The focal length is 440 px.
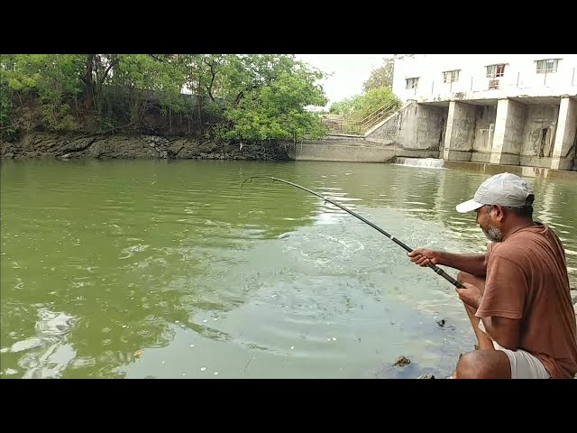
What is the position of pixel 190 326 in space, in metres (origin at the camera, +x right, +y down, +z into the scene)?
(-0.79, 0.89, 3.58)

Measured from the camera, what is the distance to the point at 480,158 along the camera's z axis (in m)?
27.1

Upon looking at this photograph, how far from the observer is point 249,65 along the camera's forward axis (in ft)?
74.8

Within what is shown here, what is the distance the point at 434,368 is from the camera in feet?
9.93

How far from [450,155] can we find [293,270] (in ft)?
77.9

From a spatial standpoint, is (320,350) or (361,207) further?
(361,207)

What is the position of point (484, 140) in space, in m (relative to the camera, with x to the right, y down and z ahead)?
(11.91, -4.63, 26.89)

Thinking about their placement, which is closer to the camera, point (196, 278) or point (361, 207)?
point (196, 278)

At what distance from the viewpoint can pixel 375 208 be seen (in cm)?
999

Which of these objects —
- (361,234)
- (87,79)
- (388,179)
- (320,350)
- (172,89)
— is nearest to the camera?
(320,350)

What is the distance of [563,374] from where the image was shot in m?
2.05

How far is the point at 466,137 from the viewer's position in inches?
1061

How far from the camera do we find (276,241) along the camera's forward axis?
6.50m

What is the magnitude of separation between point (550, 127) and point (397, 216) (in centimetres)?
1982

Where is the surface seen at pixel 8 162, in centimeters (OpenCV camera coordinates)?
(-136, -26, 214)

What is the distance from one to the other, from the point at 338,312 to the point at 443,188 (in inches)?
475

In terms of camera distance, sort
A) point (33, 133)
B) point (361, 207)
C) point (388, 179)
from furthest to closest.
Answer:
point (388, 179) → point (361, 207) → point (33, 133)

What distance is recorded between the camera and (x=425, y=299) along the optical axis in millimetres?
4379

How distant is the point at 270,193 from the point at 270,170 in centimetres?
737

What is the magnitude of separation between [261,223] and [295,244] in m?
1.46

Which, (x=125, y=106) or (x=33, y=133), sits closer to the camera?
(x=33, y=133)

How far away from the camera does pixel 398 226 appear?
8141 millimetres

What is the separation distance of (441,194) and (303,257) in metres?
8.73
